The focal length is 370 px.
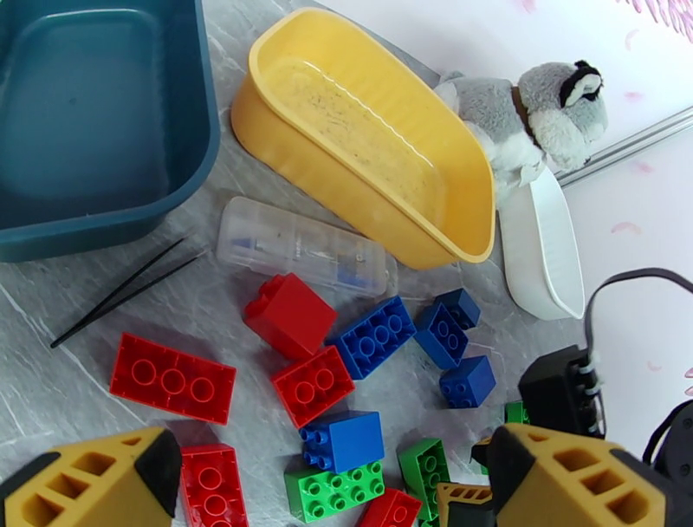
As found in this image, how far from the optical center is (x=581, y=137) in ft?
0.927

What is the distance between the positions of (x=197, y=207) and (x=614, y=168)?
826 mm

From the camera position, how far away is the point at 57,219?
158 millimetres

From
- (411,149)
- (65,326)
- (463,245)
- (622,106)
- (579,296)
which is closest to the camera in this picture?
(65,326)

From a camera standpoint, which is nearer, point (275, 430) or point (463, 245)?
point (275, 430)

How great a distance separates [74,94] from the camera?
173mm

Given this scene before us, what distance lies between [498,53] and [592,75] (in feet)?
0.856

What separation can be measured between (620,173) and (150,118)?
0.851 m

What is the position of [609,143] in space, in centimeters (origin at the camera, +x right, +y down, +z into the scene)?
(60.5, -28.5, 58.4)

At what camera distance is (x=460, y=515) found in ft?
0.606

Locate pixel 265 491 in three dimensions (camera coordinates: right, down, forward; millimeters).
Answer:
(-44, 134, 189)

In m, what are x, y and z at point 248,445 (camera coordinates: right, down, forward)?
(-0.052, 0.102, 0.193)

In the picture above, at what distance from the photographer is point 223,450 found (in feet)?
0.536

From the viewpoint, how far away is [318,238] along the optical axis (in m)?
0.245

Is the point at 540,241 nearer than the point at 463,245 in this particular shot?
No

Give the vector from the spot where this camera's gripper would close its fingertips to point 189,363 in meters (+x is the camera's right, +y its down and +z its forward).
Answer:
(-0.078, -0.001, 0.082)

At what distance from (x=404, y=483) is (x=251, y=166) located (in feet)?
0.878

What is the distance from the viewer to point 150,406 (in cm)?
15.2

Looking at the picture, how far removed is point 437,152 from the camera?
1.184 ft

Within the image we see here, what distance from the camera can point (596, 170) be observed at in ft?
2.076

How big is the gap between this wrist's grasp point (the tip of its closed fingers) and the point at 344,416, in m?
0.134

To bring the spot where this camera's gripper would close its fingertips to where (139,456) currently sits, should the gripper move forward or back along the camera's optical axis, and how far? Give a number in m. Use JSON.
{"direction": "back", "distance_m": 0.021}

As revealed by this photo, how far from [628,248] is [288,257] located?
2.362 ft

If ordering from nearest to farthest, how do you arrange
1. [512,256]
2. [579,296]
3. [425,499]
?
[425,499] < [512,256] < [579,296]

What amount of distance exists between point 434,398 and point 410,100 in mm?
276

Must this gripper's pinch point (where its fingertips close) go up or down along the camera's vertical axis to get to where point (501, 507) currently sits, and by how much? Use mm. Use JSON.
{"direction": "down", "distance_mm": 17}

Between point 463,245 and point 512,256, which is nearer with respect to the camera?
point 463,245
